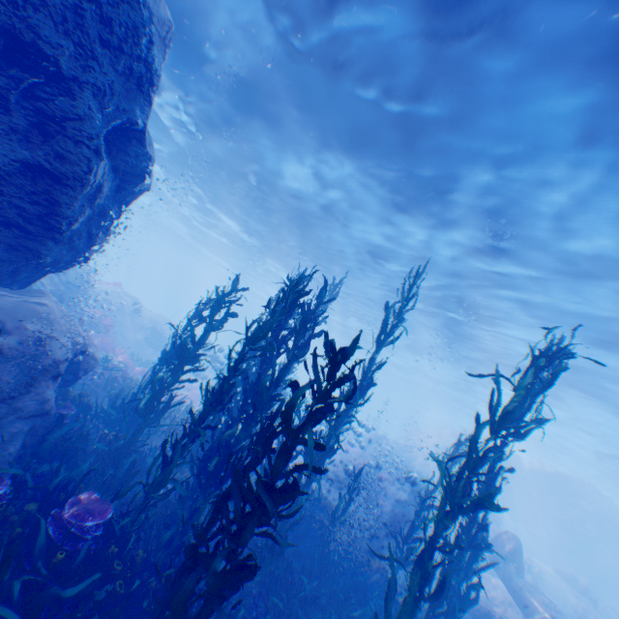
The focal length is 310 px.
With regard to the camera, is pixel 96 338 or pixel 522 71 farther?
pixel 96 338

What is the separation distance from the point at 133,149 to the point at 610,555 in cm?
4129

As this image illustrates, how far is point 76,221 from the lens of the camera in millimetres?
6824

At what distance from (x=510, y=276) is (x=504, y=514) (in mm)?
36255

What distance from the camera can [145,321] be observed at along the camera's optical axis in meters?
25.0

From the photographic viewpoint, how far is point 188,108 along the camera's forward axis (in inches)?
577

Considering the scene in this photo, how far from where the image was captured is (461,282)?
15.4 metres

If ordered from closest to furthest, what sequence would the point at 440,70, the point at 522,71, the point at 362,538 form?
1. the point at 522,71
2. the point at 440,70
3. the point at 362,538

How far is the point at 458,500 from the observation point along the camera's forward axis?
524cm

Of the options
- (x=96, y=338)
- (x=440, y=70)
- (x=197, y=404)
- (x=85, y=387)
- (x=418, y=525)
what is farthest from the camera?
(x=197, y=404)

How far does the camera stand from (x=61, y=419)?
6750 mm

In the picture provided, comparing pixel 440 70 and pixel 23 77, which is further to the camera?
pixel 440 70

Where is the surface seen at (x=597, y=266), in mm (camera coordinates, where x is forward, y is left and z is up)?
(10109, -9399, 1406)

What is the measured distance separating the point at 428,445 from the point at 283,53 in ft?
99.0

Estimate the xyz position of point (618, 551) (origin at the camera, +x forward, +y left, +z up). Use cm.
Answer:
(2605, -2601, -2039)

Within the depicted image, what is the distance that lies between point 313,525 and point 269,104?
1478 cm

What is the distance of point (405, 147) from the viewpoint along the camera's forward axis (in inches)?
393

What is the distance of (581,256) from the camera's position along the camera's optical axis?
10.1 metres

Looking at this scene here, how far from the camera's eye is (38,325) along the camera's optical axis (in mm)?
6109

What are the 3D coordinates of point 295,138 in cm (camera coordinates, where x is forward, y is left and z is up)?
(1247, 56, 688)

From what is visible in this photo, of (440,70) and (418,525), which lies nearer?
(440,70)

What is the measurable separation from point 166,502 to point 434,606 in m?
5.86

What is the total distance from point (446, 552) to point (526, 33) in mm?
9675
